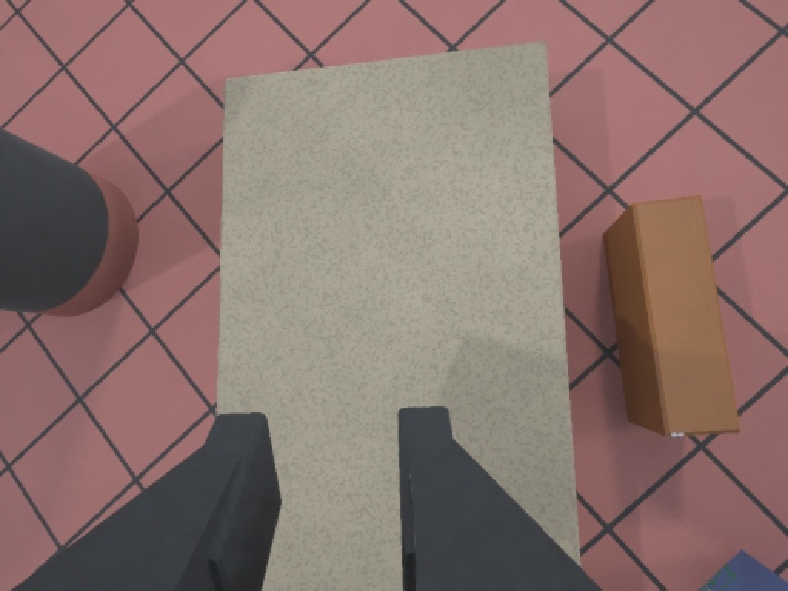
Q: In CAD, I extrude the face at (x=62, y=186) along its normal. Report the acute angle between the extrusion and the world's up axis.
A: 90 degrees.
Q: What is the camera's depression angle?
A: 78 degrees.
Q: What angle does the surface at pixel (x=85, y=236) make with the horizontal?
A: 90 degrees.
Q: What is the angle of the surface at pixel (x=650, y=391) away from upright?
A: 0 degrees.
